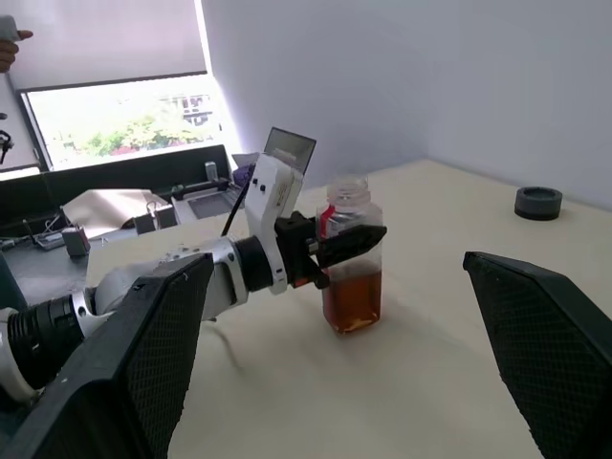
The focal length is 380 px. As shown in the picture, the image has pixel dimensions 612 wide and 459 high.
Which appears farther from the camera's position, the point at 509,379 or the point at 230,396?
the point at 230,396

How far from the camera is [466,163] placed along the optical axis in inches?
29.62

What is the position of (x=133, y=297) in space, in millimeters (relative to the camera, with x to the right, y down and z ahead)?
(-32, 13, 71)

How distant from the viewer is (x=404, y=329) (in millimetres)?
369

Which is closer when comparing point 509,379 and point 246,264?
point 509,379

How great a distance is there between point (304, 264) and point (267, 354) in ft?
0.33

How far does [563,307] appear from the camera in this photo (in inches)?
2.61

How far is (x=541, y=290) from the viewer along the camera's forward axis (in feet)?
0.23

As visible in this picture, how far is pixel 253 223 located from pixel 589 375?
0.25m

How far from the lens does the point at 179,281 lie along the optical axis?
0.256ft

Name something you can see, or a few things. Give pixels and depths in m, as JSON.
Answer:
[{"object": "uncapped bottle", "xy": [353, 273], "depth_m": 0.343}]

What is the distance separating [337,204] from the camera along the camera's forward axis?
1.087 ft

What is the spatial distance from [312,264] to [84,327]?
179 millimetres

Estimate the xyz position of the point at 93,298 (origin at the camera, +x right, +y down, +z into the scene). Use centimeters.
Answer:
(-15.9, 5.2, 28.4)

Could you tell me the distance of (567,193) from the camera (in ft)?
1.96

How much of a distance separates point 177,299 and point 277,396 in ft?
0.88

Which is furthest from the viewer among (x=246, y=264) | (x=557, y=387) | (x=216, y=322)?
(x=216, y=322)

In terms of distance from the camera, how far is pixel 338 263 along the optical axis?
334mm
